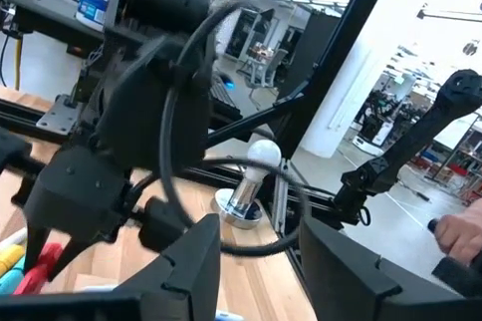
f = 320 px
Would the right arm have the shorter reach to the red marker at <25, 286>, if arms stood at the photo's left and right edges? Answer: No
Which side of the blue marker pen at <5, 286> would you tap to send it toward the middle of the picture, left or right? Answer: Left
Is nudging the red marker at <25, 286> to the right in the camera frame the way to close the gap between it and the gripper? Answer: Yes
